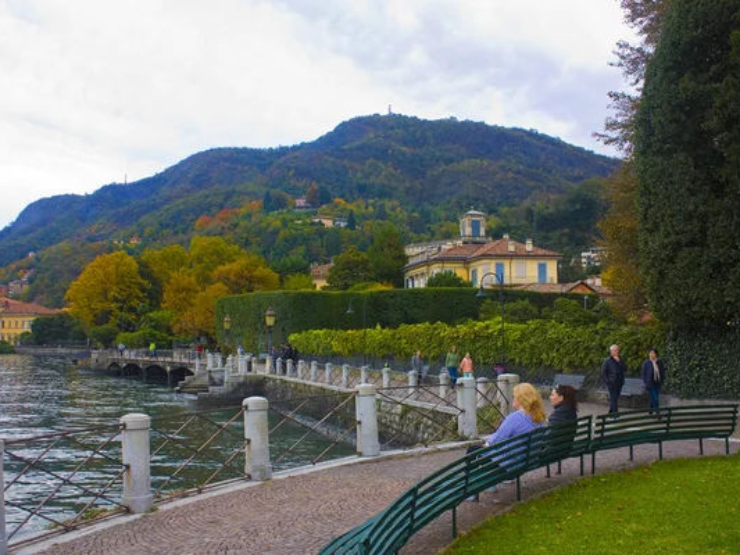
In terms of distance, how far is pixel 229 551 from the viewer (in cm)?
762

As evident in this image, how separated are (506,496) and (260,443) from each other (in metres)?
4.04

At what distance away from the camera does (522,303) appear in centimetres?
4052

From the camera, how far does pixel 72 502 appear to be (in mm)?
16590

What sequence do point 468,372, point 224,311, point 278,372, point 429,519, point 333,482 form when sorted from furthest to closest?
point 224,311 → point 278,372 → point 468,372 → point 333,482 → point 429,519

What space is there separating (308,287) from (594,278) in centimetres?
3115

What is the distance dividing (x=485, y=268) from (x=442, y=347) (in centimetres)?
3624

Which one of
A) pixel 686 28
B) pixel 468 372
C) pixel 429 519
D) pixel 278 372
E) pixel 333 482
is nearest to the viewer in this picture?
pixel 429 519

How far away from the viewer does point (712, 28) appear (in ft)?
61.4

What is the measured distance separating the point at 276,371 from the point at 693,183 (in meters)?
26.8

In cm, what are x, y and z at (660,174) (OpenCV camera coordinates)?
(768, -274, 1938)

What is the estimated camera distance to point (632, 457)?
11.1 metres

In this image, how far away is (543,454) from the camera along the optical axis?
883 cm

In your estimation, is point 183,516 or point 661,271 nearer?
point 183,516

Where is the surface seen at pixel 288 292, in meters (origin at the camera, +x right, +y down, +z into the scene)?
(-5.62, 1.00, 50.14)

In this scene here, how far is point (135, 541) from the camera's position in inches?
323

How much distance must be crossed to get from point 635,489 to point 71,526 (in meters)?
6.86

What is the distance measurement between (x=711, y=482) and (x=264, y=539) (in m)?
5.60

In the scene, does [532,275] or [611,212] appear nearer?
[611,212]

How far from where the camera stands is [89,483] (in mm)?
18074

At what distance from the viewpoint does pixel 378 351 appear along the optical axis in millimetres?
37595

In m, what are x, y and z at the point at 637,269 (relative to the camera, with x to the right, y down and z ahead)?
(8.47, -0.24, 23.13)

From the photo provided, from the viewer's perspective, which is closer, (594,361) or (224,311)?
(594,361)
